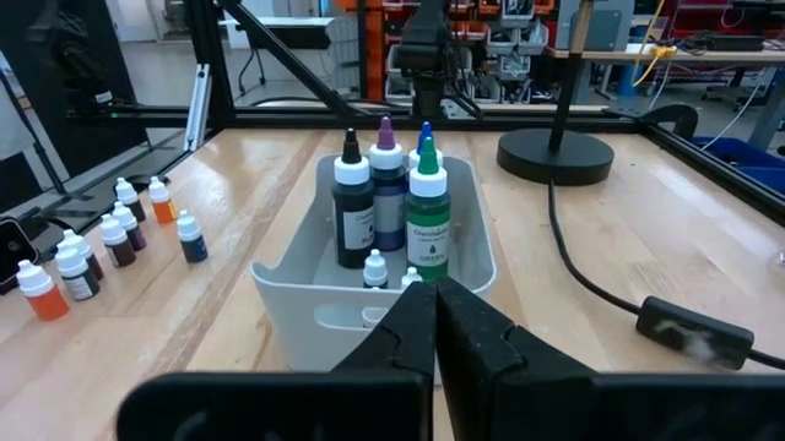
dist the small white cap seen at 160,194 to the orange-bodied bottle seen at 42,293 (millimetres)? 147 mm
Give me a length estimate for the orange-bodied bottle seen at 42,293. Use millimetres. 48 mm
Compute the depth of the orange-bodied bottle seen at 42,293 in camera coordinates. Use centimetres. 29.0 cm
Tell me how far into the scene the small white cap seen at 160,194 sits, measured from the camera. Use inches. 16.2 in
